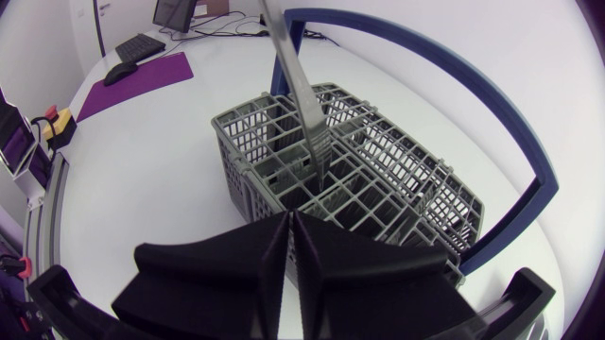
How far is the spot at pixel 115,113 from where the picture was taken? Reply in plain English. The distance from the camera to the spot at pixel 115,113 is 35.3 centimetres.
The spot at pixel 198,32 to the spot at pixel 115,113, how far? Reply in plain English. The actual distance between the spot at pixel 198,32 and the spot at pixel 115,113 is close to 57.7 centimetres.
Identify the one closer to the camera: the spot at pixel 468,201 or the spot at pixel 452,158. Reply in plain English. When the spot at pixel 468,201 and the spot at pixel 452,158 are compared by distance to the camera, the closer is the spot at pixel 468,201.
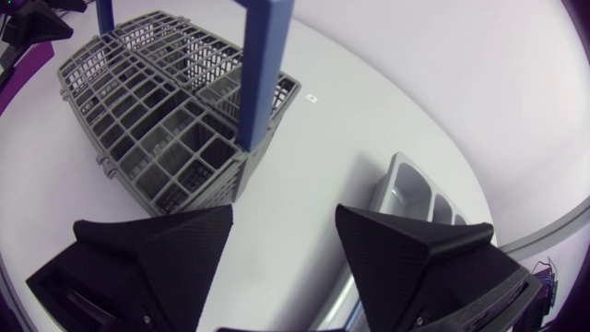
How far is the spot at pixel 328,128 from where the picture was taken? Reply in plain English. The distance from the camera to the spot at pixel 328,128 is 32.3 centimetres.
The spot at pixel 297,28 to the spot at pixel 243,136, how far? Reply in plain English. The actual distance between the spot at pixel 297,28 and the spot at pixel 243,136 is close to 48.6 centimetres.
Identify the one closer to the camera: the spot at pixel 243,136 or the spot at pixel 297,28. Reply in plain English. When the spot at pixel 243,136 and the spot at pixel 297,28 are compared by distance to the camera, the closer is the spot at pixel 243,136.
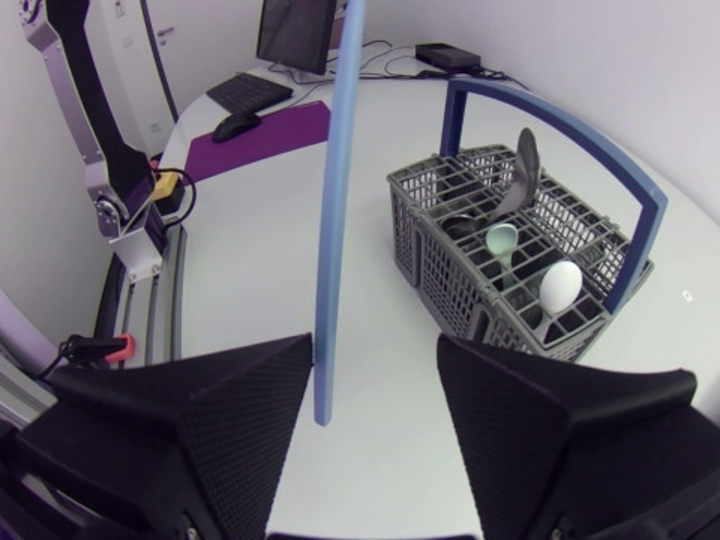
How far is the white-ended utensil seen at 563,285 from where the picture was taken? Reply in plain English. The distance from the camera to the white-ended utensil seen at 563,285 is 18.0 centimetres.
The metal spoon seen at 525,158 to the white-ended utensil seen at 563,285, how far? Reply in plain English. The actual distance between the metal spoon seen at 525,158 and the white-ended utensil seen at 563,285 is close to 8.8 centimetres.
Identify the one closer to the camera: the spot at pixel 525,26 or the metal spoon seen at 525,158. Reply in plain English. When the spot at pixel 525,26 and the metal spoon seen at 525,158 are compared by distance to the camera, the closer is the metal spoon seen at 525,158.
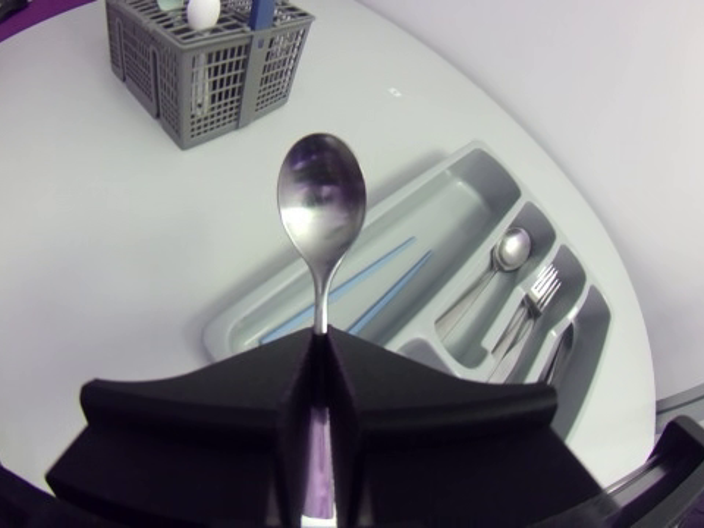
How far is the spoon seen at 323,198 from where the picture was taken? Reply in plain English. The distance from the camera to the spoon seen at 323,198 is 10.3 centimetres.
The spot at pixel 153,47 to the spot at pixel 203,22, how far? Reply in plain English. The actual distance between the spot at pixel 153,47 and the spot at pixel 203,22 is close to 5.7 centimetres.
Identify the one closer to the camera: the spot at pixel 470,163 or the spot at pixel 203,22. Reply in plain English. When the spot at pixel 470,163 and the spot at pixel 203,22 are compared by distance to the camera, the closer is the spot at pixel 203,22.
